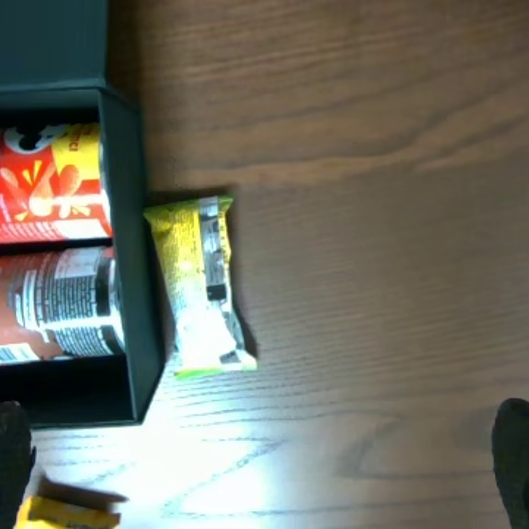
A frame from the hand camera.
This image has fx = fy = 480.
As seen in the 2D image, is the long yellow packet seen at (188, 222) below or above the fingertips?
above

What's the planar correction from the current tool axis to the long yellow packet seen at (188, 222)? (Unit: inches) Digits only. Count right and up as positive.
(-1.7, -1.3)

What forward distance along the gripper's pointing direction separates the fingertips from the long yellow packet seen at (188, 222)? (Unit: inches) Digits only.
8.5

